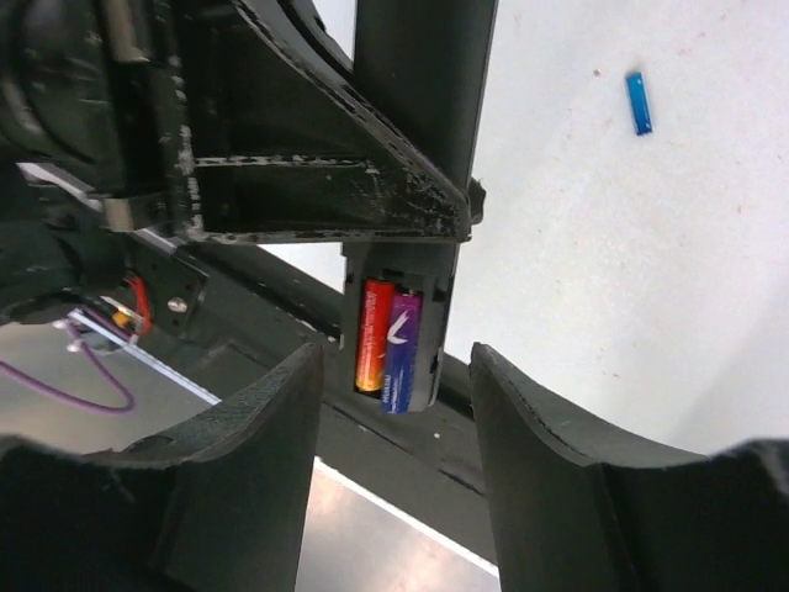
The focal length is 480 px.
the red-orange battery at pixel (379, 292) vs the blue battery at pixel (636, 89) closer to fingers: The red-orange battery
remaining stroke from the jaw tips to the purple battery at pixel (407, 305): 1.8 cm
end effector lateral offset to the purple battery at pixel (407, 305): Right by 0.4 cm
